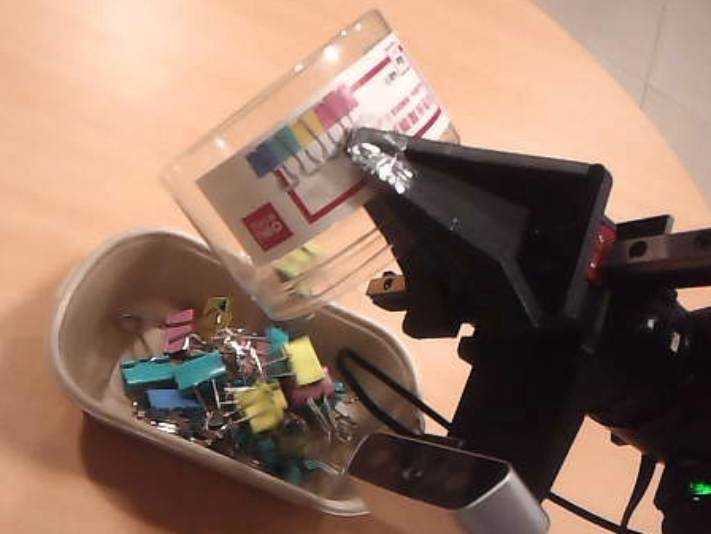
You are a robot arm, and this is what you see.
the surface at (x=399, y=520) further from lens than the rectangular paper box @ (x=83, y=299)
no
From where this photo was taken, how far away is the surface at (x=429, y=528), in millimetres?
223 millimetres
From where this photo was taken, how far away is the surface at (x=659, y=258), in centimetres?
21.7 centimetres
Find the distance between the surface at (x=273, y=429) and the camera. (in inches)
14.2 inches
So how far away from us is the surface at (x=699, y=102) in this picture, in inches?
96.8 inches
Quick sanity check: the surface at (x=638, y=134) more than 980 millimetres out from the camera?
no
